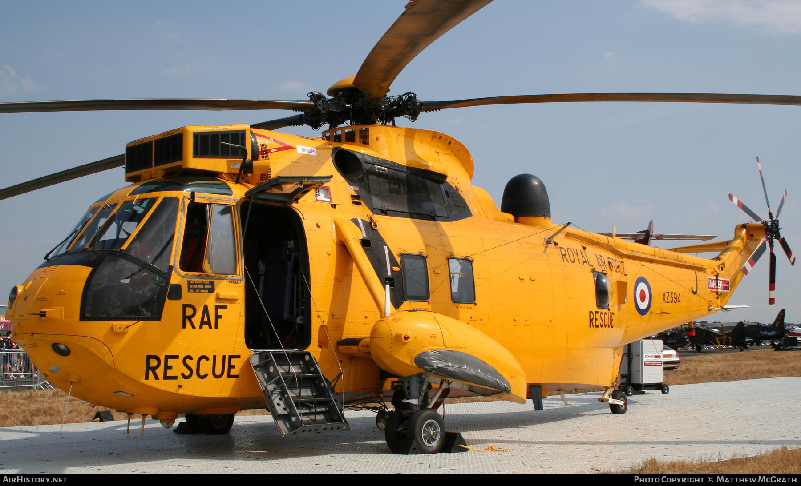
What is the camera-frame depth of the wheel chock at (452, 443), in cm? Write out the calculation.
Edges: (440, 450), (468, 450)
Physical size across the view: about 35.7 cm
Apparent size = 468 - 440 = 28 px
Focal length: about 650 px
Distance from the camera = focal length * physical size / apparent size = 650 * 35.7 / 28 = 828.8 cm
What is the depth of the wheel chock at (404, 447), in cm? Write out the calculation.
Edges: (391, 449), (419, 449)
Physical size across the view: about 35.1 cm
Apparent size = 419 - 391 = 28 px
Distance from the camera = focal length * physical size / apparent size = 650 * 35.1 / 28 = 814.8 cm
